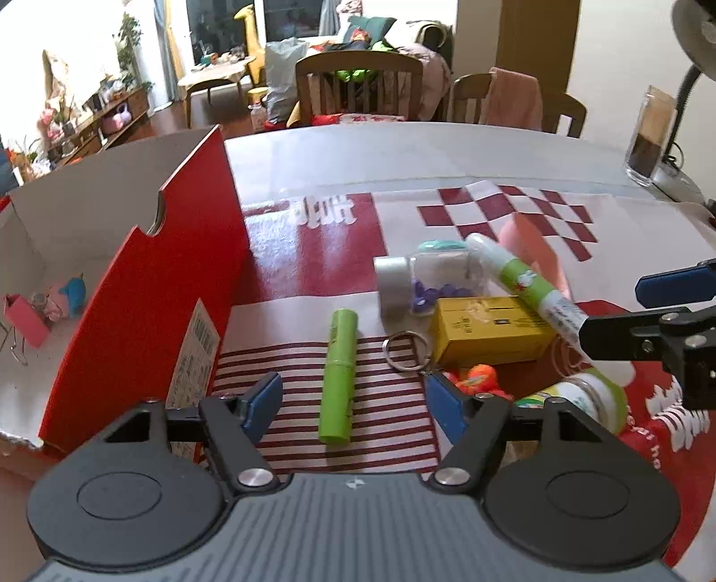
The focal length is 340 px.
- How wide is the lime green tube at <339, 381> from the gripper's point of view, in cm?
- Close to 1.7 centimeters.
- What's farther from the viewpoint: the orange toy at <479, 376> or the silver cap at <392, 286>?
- the silver cap
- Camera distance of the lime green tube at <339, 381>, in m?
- About 0.173 meters from the camera.
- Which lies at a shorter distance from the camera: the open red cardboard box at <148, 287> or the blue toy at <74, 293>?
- Closer: the open red cardboard box
